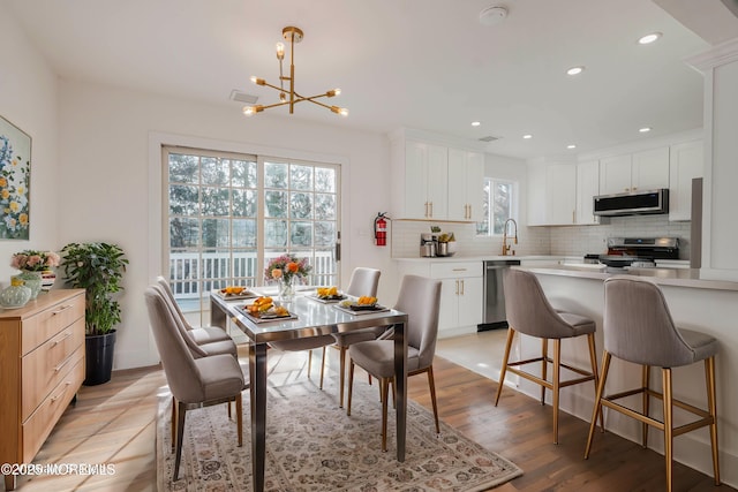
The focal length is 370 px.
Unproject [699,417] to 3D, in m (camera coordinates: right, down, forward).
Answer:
(1.80, 0.94, 2.03)

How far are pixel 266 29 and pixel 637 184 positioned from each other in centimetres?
524

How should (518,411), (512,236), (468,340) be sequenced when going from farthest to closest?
(512,236) → (468,340) → (518,411)

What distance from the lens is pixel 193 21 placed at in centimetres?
239

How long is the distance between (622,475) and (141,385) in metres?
3.43

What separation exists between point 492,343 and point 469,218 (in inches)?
70.1

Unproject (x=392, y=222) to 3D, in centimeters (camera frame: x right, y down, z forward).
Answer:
(32, -31, 501)

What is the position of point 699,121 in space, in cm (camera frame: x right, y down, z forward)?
(378, -142, 426)

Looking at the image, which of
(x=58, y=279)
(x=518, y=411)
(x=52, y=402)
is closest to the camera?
(x=52, y=402)

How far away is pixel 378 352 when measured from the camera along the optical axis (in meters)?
2.30

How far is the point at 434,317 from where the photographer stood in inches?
89.9

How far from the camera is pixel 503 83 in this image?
10.8 feet

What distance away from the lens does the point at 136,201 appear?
3537 mm

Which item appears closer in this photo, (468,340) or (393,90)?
(393,90)

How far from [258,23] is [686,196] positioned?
17.6 feet

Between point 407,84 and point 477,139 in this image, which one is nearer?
point 407,84

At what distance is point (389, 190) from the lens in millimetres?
4961

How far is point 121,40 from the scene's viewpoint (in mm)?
2633

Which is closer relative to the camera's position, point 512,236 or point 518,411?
point 518,411

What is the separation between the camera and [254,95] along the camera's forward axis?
3549 millimetres

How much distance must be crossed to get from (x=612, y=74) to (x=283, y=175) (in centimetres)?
333

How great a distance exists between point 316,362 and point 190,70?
2.85 m

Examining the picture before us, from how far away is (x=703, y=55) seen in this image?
2.13m
